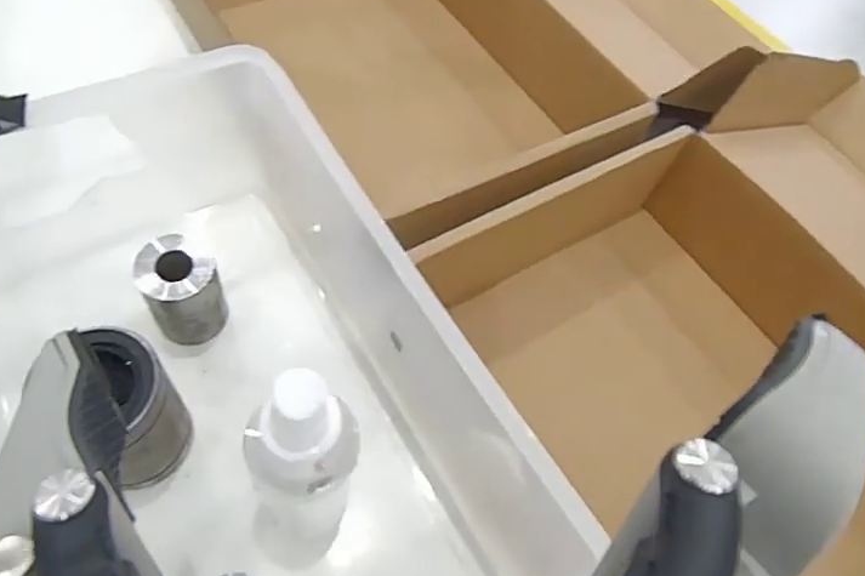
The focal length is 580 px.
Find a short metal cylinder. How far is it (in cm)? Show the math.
Location: (178, 284)
Edge pixels: (155, 239), (212, 338)
Apparent size = √((212 − 155)² + (338 − 239)²) = 114 px
Real size ≈ 5.8 cm
Depth = focal length × real size / apparent size = 580 × 5.8 / 114 = 29.5 cm
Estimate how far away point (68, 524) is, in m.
0.079
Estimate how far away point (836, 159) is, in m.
0.426
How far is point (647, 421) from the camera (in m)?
0.315
